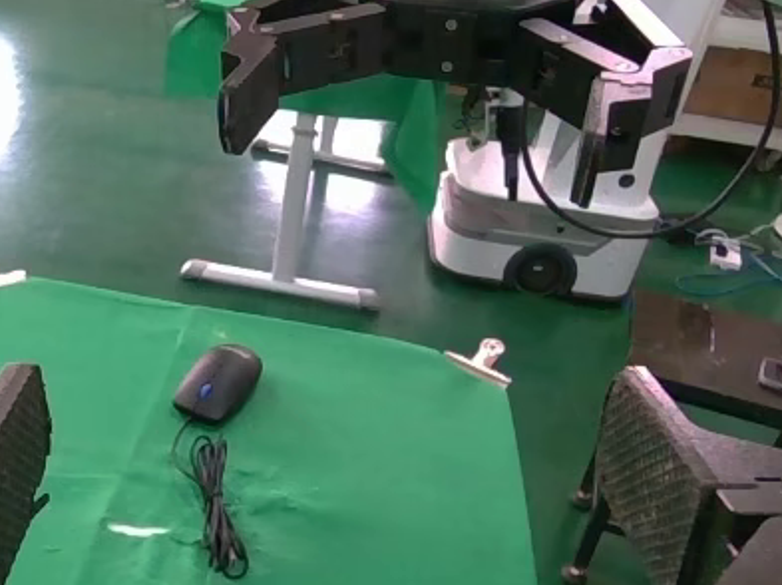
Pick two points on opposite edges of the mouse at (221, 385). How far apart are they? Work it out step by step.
True span ~ 6.3 cm
Endpoints: (195, 362), (243, 404)
Apparent span = sqrt((243 - 195)**2 + (404 - 362)**2) = 64 px
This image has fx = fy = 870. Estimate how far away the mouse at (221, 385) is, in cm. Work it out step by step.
Distance from the camera = focal length * true span / apparent span = 870 * 6.3 / 64 = 85.6 cm
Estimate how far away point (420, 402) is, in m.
0.838
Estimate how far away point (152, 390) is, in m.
0.824
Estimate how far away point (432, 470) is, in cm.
76.1
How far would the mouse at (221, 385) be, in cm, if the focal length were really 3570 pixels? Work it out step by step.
Distance from the camera = focal length * true span / apparent span = 3570 * 6.3 / 64 = 351.4 cm
